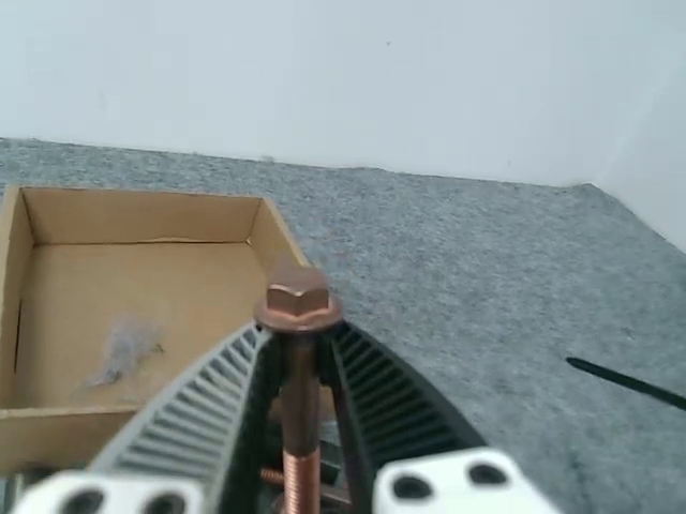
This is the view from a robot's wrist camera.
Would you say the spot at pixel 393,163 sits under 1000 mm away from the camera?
yes
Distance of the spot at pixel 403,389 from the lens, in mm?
94
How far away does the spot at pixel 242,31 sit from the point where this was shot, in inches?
17.8
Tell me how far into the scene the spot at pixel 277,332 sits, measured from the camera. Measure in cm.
11.3
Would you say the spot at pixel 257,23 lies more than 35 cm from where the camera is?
yes
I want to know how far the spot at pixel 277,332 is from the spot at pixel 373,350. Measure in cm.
2.4
